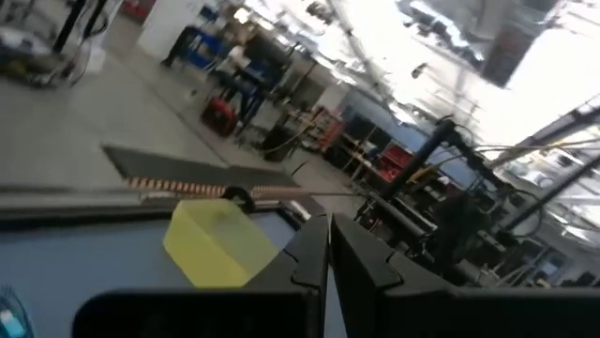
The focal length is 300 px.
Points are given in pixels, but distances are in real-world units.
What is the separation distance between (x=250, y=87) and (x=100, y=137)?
2.198m

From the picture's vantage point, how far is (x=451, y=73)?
3384 mm

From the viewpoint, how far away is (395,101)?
163.38 inches

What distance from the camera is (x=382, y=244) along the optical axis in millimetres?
79

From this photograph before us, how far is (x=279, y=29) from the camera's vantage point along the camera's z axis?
432.4 centimetres

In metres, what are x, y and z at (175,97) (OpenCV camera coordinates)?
(-1.693, -0.996, 4.033)

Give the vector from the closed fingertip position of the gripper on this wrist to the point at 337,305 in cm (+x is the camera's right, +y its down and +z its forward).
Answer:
(5.0, 20.9, 40.8)

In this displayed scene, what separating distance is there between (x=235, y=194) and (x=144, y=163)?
75.95 inches

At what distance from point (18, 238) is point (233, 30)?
4.642 metres

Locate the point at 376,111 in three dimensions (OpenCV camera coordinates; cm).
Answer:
(103.0, -84.7, 424.3)

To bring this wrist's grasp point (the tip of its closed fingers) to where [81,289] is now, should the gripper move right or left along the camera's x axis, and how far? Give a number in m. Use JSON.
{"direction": "left", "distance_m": 0.226}

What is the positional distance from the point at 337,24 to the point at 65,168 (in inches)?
141.82

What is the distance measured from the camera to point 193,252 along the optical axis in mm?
400

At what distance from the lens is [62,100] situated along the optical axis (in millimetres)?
2377

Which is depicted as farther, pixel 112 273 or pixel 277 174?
pixel 277 174

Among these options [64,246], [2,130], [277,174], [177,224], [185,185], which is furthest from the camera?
[277,174]

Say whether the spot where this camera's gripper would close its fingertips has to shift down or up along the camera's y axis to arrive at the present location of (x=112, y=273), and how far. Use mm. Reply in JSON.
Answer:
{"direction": "down", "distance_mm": 91}

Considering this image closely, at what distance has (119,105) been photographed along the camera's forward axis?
113.72 inches

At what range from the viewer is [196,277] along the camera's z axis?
0.391 meters

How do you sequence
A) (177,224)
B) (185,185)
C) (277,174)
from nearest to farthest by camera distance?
(177,224)
(185,185)
(277,174)

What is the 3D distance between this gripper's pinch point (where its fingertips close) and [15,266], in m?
0.328

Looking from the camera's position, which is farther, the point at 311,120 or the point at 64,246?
the point at 311,120

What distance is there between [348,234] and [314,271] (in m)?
0.024

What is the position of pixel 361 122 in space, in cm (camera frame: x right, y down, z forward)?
(83.2, -69.9, 430.9)

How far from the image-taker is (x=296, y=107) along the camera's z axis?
4.421 metres

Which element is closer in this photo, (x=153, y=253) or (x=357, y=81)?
(x=153, y=253)

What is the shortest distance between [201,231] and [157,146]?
97.09 inches
